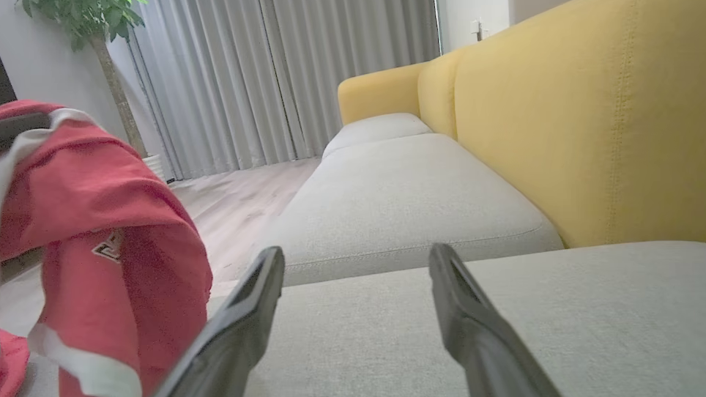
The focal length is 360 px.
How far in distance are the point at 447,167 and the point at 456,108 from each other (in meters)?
0.687

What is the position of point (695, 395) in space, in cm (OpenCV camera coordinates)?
(21.6, 12.3, 20.9)

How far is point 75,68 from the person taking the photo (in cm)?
288.4

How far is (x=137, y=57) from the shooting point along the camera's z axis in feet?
11.874

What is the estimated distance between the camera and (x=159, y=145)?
12.366ft

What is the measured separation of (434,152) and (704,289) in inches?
33.87

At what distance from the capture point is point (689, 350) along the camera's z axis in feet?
0.797

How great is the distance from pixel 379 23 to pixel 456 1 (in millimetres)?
1043

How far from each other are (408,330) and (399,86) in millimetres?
2602

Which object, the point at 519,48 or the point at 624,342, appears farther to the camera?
the point at 519,48

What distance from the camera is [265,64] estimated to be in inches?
141.07

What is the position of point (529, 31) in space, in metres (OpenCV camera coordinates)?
(0.369, -0.348, 0.776)

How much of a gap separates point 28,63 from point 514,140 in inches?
126.18

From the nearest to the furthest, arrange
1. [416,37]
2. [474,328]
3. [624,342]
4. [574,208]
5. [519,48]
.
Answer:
[474,328] < [624,342] < [574,208] < [519,48] < [416,37]

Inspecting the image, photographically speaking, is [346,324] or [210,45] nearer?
[346,324]

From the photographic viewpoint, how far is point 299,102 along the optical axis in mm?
3663

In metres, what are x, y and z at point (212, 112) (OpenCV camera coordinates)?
(-1.427, -0.866, 3.732)

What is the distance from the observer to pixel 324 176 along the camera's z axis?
109.0cm

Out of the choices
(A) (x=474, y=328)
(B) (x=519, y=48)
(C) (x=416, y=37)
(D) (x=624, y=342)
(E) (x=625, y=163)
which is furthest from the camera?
(C) (x=416, y=37)

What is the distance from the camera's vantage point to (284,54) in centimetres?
355.1

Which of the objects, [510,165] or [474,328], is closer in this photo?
[474,328]

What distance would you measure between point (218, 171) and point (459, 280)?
160.52 inches

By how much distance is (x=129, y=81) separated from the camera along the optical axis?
351.4cm
